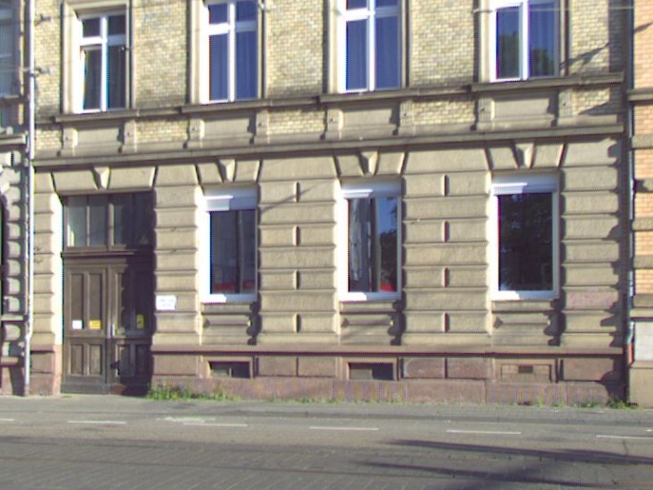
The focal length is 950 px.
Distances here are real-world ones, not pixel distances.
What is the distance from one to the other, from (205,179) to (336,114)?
2636 millimetres

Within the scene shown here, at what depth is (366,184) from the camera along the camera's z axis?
17364 mm

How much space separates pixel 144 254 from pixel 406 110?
18.0 feet

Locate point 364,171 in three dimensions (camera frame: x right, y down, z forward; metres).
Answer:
(0.64, -1.24, 17.11)

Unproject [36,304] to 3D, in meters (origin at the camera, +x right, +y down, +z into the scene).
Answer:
(-5.71, 1.12, 18.11)

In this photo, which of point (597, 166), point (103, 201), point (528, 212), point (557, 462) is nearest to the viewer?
point (557, 462)

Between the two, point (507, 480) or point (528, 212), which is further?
point (528, 212)

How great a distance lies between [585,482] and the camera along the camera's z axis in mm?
8987

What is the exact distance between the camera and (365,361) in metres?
16.8

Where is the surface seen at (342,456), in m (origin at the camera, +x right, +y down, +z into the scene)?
(0.18, 2.31, 10.66)

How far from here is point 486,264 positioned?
1661 centimetres

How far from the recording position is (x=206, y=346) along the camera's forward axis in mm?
17355

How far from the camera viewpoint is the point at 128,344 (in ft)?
59.1

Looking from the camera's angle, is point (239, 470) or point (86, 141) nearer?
point (239, 470)

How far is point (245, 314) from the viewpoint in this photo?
57.3 feet

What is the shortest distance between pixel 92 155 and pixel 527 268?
10.3m

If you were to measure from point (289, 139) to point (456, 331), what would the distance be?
4457mm

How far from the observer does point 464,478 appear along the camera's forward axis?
364 inches

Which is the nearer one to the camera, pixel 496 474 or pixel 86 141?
pixel 496 474

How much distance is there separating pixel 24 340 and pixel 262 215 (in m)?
5.30

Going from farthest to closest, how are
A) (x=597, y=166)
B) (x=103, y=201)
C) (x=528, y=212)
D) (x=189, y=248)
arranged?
(x=528, y=212) > (x=103, y=201) > (x=189, y=248) > (x=597, y=166)

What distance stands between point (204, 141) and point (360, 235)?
602 centimetres

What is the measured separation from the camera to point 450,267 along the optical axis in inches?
658
